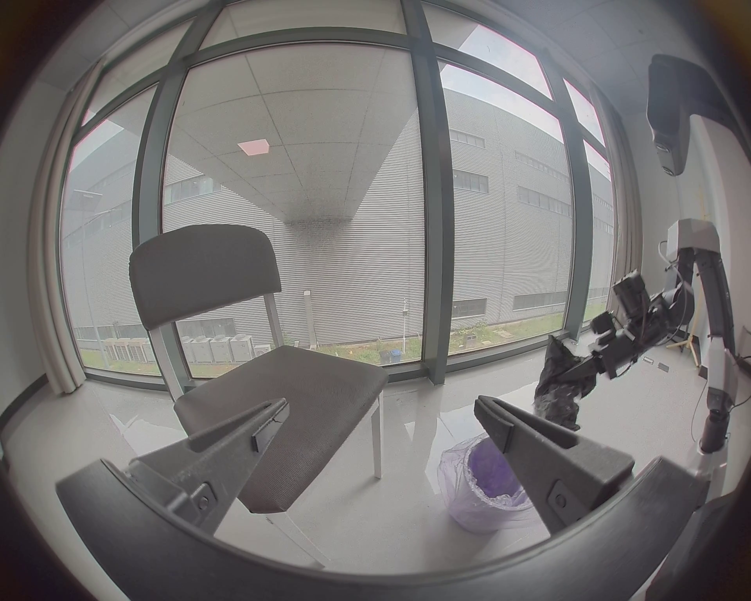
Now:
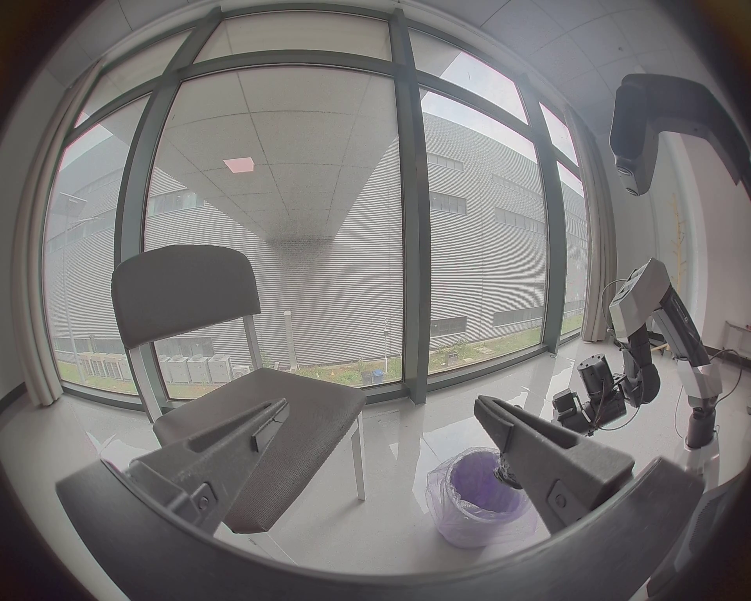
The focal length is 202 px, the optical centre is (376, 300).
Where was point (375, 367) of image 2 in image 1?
[393, 347]
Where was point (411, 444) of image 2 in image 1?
[428, 425]
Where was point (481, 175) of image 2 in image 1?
[504, 152]
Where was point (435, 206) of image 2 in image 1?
[456, 184]
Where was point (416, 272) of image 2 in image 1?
[437, 252]
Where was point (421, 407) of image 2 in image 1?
[439, 388]
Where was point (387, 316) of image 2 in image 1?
[406, 297]
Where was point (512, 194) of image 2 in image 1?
[536, 172]
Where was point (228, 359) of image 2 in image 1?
[250, 338]
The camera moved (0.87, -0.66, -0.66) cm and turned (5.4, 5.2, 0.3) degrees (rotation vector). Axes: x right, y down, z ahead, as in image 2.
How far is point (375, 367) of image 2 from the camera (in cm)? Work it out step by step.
Match in image 1: (393, 347)
Lens distortion: small
With the camera's turn undone = (393, 347) rotated by (-5.4, -5.2, -0.3) degrees = (375, 367)
Shift in x = 375 - 375 = 0 px, too small to triangulate
Depth by eye: about 107.4 cm
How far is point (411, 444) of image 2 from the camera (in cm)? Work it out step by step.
Match in image 1: (428, 425)
Lens distortion: too large to triangulate
Depth by eye: about 74.1 cm
